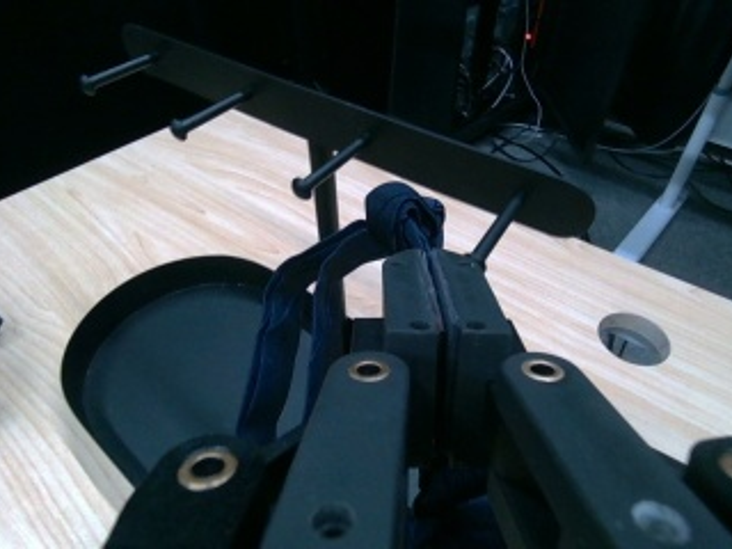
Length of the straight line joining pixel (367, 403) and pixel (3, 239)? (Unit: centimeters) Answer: Approx. 51.4 cm.
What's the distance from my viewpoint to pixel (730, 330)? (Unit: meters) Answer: Approx. 0.354 m.
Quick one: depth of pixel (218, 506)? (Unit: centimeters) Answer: Approx. 5.2 cm.
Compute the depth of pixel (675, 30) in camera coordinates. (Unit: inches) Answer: Approx. 60.0 in.
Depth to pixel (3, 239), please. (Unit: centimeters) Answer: Approx. 45.8 cm.
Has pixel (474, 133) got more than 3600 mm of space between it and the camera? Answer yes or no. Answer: No.
